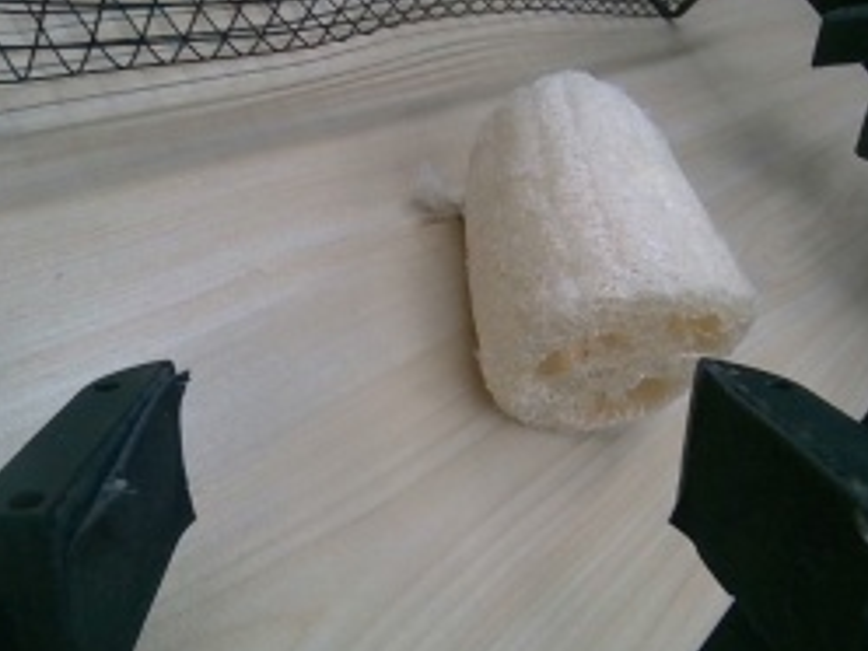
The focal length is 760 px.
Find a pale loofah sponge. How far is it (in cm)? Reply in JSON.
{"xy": [610, 292], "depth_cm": 16.3}
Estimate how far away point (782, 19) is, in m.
0.480
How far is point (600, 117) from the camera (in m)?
0.194
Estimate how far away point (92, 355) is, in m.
0.162
